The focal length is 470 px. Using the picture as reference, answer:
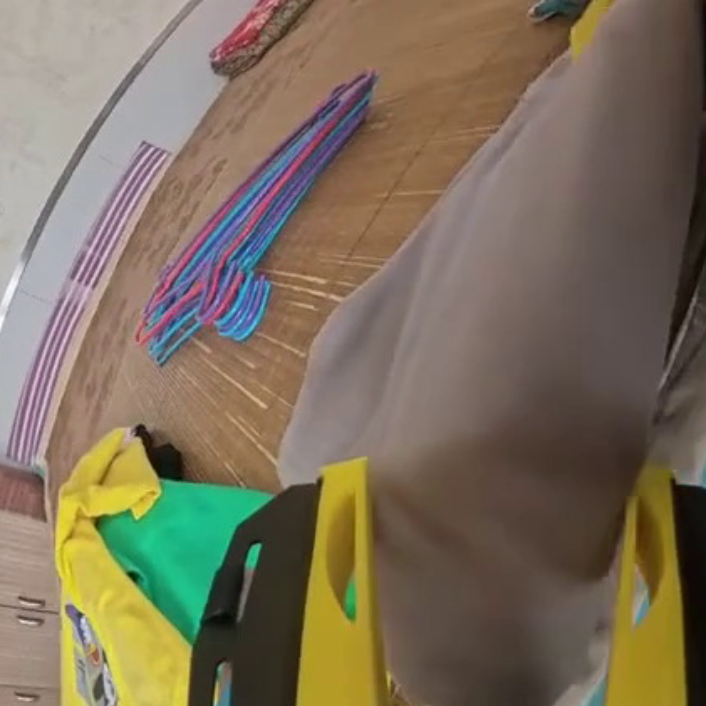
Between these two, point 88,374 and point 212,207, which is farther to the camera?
point 88,374

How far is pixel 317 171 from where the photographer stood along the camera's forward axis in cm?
59.0

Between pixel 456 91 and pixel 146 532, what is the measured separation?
0.529 meters

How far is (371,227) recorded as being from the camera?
1.426 ft

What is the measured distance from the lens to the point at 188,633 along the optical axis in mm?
339

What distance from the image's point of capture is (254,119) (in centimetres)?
112.7

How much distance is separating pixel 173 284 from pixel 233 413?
0.334m

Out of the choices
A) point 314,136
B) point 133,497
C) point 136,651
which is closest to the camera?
point 136,651

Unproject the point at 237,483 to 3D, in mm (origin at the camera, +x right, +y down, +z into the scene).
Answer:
(-109, 112, 427)

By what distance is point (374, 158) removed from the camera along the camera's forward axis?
0.508 meters

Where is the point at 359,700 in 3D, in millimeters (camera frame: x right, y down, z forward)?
(-2, 51, 60)

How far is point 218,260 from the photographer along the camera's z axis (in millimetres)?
557

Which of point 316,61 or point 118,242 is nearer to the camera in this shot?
point 316,61

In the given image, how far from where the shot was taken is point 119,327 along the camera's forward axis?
1.284 m

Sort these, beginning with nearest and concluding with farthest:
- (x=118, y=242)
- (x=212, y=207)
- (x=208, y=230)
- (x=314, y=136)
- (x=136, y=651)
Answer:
(x=136, y=651)
(x=314, y=136)
(x=208, y=230)
(x=212, y=207)
(x=118, y=242)

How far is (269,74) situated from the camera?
136.0 centimetres

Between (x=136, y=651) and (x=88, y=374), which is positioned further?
(x=88, y=374)

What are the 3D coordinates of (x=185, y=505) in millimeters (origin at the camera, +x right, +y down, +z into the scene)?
(-166, 135, 439)

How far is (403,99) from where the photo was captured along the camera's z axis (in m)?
0.542

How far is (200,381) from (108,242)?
1.556 metres

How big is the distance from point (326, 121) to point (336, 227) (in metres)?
0.155

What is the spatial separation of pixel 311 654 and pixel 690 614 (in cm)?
6.5

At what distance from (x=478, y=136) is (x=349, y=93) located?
23.1 cm
